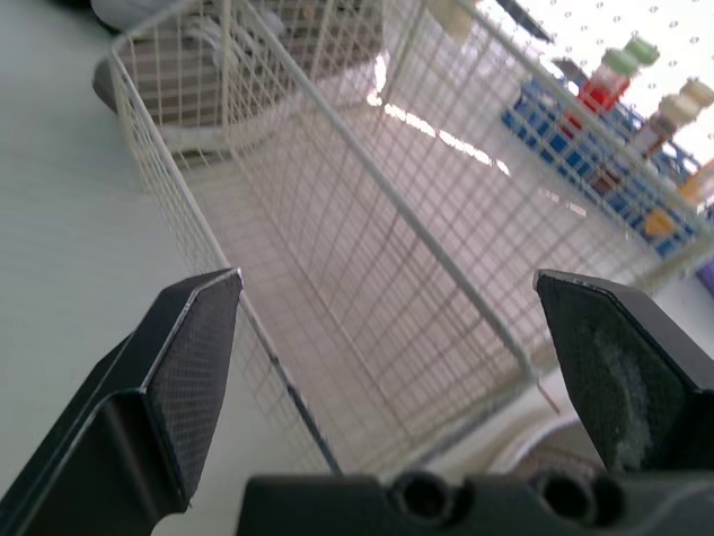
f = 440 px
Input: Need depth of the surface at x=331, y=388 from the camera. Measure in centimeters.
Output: 27.2
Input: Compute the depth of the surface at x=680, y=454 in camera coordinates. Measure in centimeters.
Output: 6.0
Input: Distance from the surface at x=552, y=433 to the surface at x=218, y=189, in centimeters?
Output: 28.7
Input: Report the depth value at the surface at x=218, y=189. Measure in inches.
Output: 13.0
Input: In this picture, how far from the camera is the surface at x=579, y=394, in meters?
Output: 0.084
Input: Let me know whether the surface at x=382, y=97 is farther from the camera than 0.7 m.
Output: Nope.
